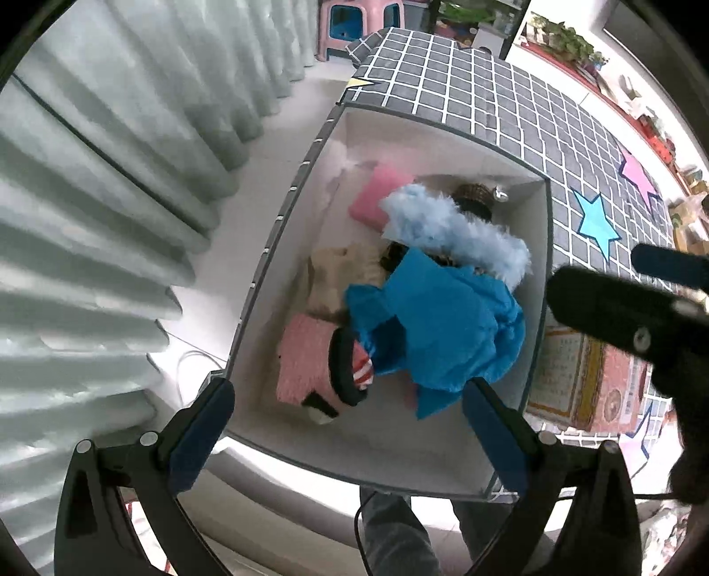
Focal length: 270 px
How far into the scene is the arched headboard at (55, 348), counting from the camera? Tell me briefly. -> I don't see an arched headboard.
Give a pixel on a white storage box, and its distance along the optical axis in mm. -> (292, 212), 172 millimetres
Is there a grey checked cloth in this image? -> yes
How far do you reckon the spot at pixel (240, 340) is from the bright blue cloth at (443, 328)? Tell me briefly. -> My estimate is 119 millimetres.
